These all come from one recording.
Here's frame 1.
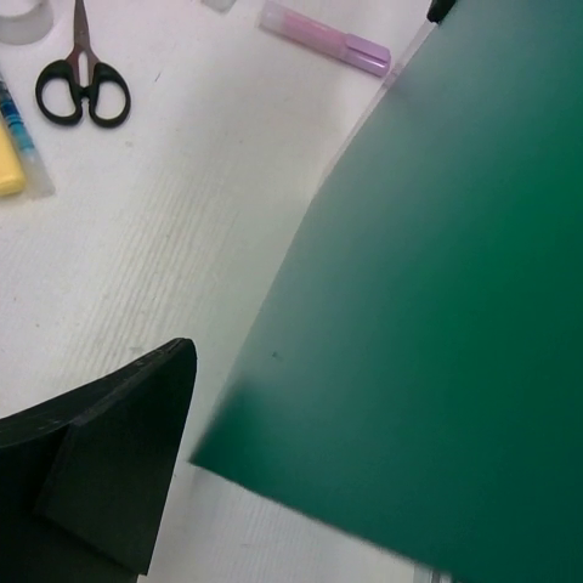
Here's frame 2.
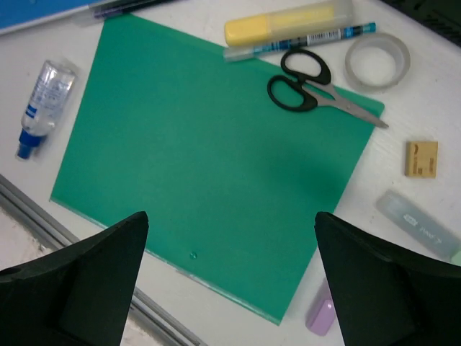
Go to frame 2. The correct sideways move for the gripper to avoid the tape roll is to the left.
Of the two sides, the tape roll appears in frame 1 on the left.
